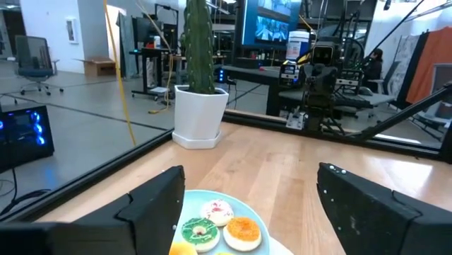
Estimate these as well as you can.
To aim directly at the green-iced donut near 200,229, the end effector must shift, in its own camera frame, down.
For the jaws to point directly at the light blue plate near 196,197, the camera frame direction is down.
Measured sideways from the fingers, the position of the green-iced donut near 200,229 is 4.7 centimeters to the left.
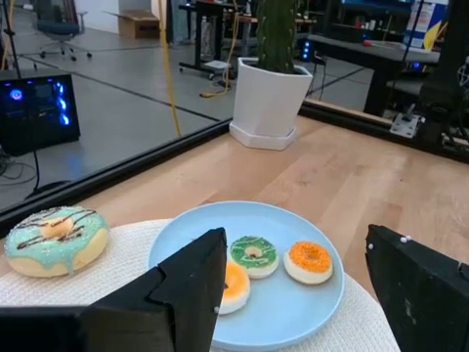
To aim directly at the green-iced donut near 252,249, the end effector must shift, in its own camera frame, down.
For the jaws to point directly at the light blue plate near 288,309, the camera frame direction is down.
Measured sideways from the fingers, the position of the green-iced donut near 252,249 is 2.3 centimeters to the left.
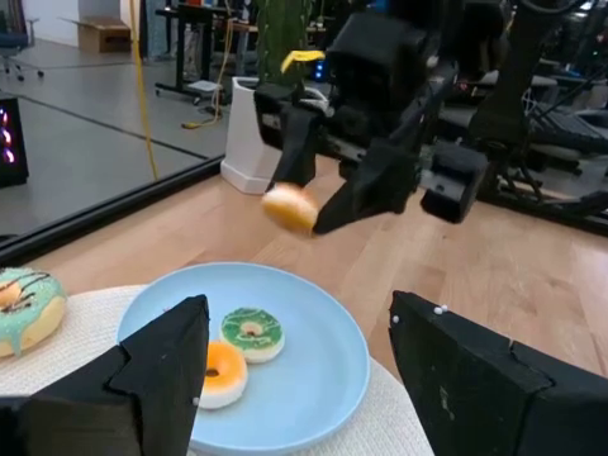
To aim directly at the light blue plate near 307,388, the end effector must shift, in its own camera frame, down.
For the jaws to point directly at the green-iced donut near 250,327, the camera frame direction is down.
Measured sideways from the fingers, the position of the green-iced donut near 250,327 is 1.7 centimeters to the left.
